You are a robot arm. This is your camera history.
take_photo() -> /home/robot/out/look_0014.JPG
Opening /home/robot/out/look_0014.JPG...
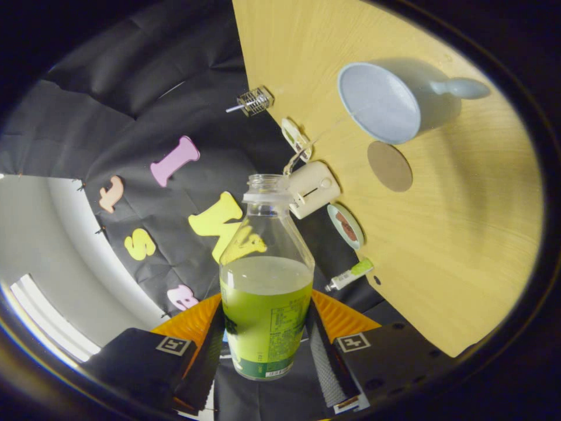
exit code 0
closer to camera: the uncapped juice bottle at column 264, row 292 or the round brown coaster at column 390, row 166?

the uncapped juice bottle

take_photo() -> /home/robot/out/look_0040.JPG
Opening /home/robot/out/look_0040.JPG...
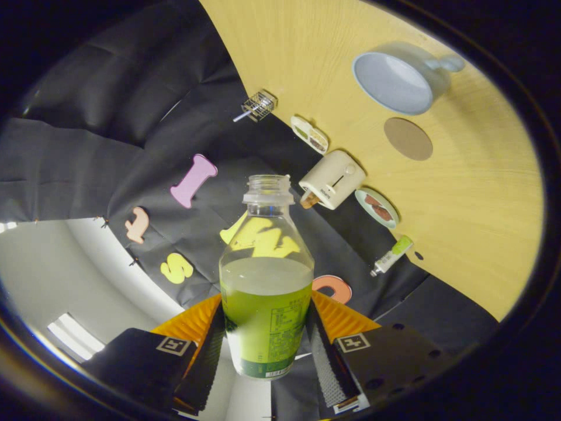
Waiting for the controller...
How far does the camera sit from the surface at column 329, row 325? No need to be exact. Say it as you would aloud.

eight centimetres

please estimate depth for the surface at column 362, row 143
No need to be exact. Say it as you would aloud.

forty-seven centimetres

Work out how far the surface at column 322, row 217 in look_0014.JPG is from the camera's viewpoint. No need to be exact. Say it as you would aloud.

eighty-four centimetres

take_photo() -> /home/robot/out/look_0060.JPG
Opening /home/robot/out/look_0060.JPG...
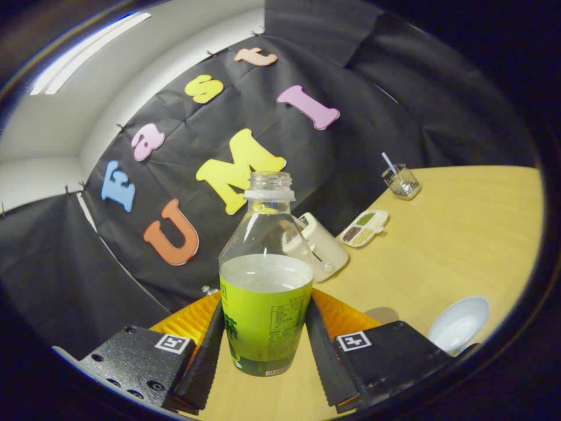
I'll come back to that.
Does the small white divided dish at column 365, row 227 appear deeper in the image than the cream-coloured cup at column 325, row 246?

yep

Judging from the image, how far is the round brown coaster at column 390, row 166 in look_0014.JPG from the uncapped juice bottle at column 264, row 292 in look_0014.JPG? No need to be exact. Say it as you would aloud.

thirty-six centimetres

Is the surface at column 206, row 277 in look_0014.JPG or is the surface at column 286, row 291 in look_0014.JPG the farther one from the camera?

the surface at column 206, row 277 in look_0014.JPG

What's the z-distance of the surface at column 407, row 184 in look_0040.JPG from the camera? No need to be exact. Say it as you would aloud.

forty-four centimetres

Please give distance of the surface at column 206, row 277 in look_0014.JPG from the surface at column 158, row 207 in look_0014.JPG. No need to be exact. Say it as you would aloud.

fifty-four centimetres

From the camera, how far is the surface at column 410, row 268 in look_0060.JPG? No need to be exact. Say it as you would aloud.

thirty-one centimetres

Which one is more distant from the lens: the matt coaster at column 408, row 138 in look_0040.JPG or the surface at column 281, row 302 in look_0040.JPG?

the matt coaster at column 408, row 138 in look_0040.JPG

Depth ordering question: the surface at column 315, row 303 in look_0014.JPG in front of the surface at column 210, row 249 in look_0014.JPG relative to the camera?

yep

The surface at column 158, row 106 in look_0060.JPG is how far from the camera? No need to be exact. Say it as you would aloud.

seventy-seven centimetres

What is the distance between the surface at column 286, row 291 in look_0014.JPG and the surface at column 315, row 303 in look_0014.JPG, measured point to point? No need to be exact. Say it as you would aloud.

four centimetres

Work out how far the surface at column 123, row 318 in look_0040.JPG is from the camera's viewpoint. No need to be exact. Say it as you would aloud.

eighty-six centimetres

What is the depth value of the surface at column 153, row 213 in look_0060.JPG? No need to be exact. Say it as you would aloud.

eighty-two centimetres

